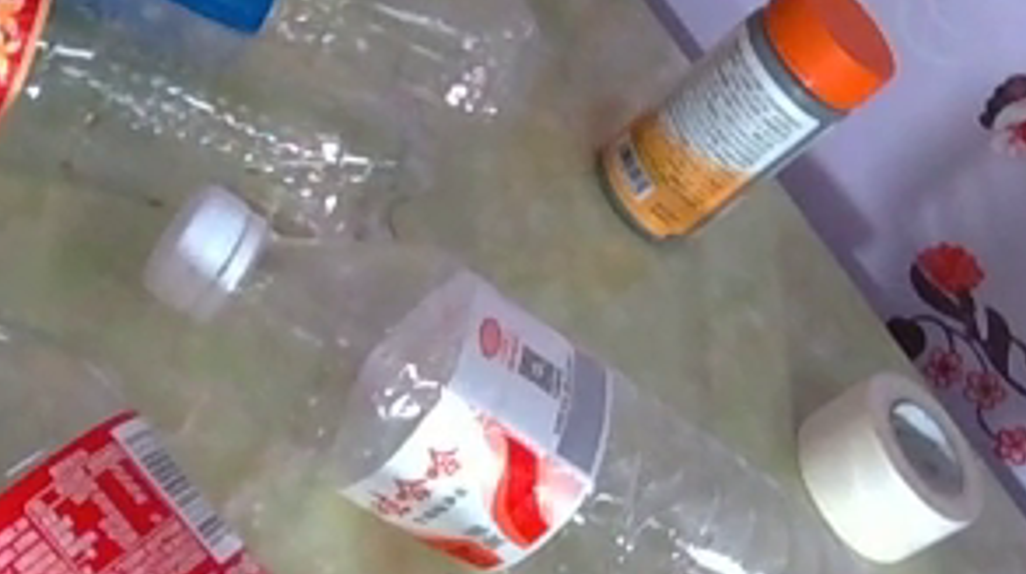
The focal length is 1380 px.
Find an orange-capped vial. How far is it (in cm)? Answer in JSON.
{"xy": [807, 57], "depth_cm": 48.6}
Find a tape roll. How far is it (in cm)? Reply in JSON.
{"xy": [891, 470], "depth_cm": 50.7}
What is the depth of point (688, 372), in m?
0.521
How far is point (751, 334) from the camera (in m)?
0.568
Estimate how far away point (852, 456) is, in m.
0.519
